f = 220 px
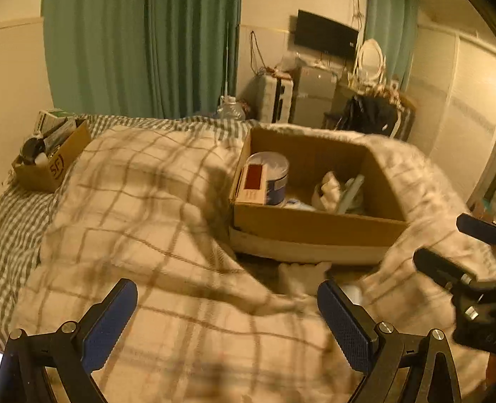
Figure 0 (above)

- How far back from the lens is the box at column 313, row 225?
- 22.1 cm
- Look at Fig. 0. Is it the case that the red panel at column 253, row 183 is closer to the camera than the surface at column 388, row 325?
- no
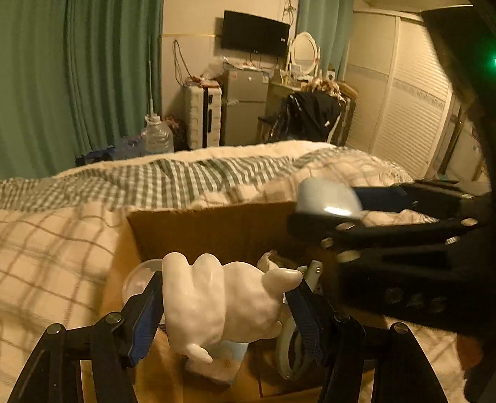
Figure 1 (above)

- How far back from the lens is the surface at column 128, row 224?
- 18.9 cm
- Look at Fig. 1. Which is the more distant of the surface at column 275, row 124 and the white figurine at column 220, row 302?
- the surface at column 275, row 124
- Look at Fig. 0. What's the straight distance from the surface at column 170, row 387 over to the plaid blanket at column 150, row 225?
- 18.0 cm
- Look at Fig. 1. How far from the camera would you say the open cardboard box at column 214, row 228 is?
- 22.3 cm
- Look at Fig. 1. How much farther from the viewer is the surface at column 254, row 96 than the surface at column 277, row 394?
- 168.9 cm
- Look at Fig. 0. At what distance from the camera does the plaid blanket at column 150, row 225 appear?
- 23.5 cm
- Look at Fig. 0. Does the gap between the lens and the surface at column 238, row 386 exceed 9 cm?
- yes
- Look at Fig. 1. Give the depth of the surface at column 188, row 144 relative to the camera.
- 191.6 cm
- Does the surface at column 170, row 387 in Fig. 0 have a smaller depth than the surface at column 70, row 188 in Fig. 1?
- yes
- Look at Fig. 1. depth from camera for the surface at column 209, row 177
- 43.5 cm
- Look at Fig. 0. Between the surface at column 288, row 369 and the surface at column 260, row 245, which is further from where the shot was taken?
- the surface at column 260, row 245
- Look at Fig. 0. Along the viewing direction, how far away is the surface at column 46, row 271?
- 15.4 cm
